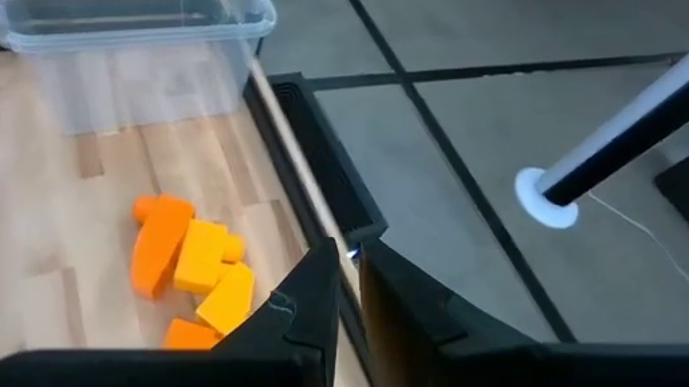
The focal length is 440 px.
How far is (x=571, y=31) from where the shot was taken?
2845 mm

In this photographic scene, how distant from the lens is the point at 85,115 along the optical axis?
0.44 meters

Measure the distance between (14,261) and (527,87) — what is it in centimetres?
241.6

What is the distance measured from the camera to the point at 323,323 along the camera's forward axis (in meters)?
0.07

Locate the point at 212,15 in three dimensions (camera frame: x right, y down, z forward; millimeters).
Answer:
(-191, -258, 613)

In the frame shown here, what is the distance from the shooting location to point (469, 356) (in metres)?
0.06

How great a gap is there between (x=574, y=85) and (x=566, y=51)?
1.027 ft

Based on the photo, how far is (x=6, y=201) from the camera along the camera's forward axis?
403 mm

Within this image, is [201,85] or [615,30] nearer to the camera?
[201,85]

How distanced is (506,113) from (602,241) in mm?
716

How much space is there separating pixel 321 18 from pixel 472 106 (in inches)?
33.71

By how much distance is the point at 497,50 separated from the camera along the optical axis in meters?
2.46

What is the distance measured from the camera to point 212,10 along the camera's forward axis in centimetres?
61.5

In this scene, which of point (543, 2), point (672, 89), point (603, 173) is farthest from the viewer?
point (543, 2)

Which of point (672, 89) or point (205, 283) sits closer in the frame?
point (205, 283)

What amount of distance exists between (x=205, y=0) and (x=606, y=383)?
0.69 metres

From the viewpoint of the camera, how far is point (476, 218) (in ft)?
5.68

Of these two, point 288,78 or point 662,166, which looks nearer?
point 288,78

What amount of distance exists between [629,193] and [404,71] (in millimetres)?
1198

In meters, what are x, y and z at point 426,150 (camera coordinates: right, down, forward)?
(0.342, -0.181, 1.852)

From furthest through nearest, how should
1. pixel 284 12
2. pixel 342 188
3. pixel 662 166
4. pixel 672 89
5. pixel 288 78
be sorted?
pixel 662 166
pixel 284 12
pixel 672 89
pixel 288 78
pixel 342 188

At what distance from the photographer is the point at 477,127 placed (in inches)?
80.25

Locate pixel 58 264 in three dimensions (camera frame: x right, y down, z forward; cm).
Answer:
(-26.8, 6.7, 38.9)
